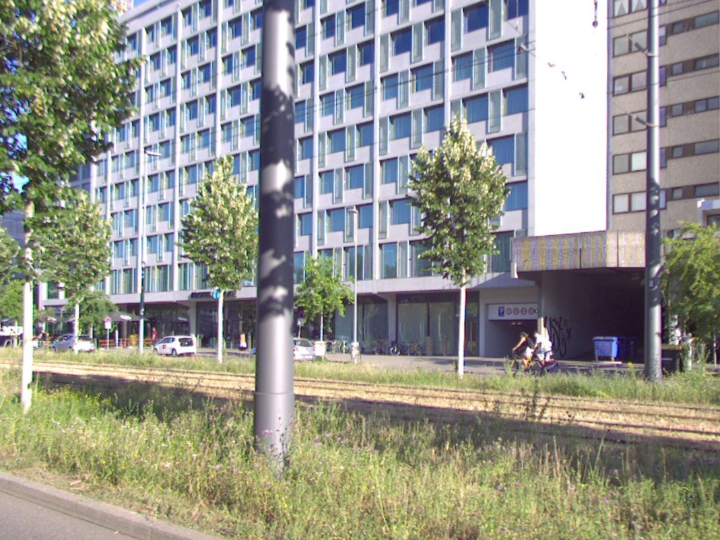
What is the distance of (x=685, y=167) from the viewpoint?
4485cm

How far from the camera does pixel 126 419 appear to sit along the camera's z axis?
29.3 ft

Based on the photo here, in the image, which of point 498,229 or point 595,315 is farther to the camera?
point 595,315

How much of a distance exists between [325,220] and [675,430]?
41.6 metres

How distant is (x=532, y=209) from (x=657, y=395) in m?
26.6

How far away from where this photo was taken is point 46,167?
9202 mm

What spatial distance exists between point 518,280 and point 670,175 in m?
16.7

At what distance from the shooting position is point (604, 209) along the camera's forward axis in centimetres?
4784

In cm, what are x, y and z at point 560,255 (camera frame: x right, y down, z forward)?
(1035, -70, 3441)

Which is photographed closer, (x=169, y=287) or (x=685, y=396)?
(x=685, y=396)

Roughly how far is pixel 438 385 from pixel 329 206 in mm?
33711

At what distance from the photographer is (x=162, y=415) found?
8.95 metres

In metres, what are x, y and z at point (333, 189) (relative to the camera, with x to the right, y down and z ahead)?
(-1.86, -5.61, 49.11)

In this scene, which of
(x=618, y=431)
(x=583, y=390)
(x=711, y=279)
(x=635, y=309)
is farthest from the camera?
(x=635, y=309)

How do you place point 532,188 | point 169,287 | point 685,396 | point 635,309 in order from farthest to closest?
point 169,287
point 635,309
point 532,188
point 685,396

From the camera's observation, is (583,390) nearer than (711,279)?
Yes

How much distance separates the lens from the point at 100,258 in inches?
1242

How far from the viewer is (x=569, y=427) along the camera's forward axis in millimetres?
9021

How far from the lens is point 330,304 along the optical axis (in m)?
39.4

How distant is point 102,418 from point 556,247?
95.8 feet

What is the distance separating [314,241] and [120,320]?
24366 millimetres

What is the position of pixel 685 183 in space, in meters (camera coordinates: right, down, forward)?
(21.70, -5.60, 44.76)

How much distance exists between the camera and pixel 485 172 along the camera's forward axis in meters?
17.8
